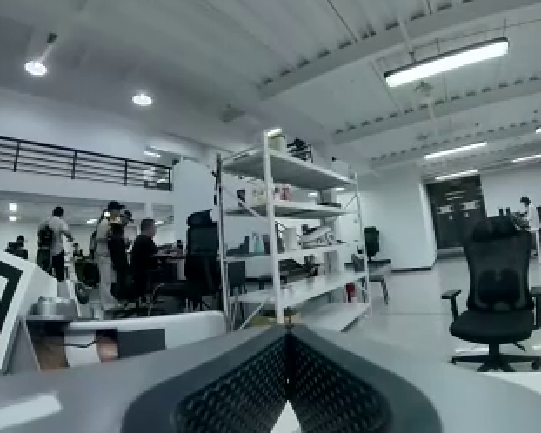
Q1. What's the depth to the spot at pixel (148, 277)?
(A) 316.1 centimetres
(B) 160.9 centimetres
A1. (A)

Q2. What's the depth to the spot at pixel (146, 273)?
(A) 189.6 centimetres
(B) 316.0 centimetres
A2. (B)

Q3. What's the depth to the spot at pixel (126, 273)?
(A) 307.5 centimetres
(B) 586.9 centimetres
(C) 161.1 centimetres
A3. (A)

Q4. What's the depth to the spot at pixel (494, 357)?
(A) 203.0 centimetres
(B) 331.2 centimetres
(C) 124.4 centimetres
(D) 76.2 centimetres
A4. (C)

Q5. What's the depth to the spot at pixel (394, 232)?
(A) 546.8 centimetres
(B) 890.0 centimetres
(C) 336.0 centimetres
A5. (A)

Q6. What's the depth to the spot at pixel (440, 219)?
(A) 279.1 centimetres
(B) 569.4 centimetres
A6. (B)

